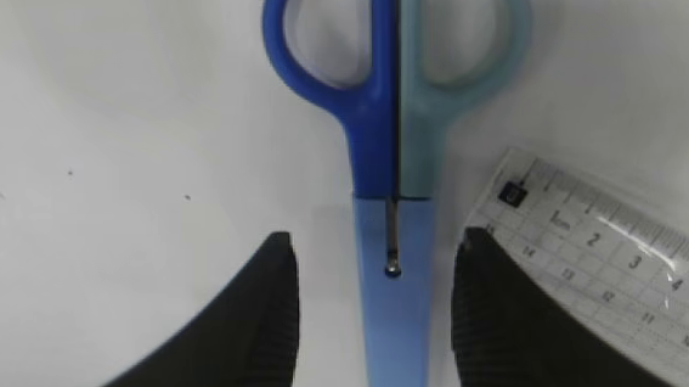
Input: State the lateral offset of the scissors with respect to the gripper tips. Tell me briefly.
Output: Should be 0.5 cm to the right.
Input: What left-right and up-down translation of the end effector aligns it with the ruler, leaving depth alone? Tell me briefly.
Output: Move 7.0 cm to the right and 2.3 cm down.
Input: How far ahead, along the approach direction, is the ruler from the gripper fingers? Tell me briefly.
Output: About 0.6 cm.
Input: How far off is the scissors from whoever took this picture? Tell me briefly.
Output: Roughly 12.7 cm.
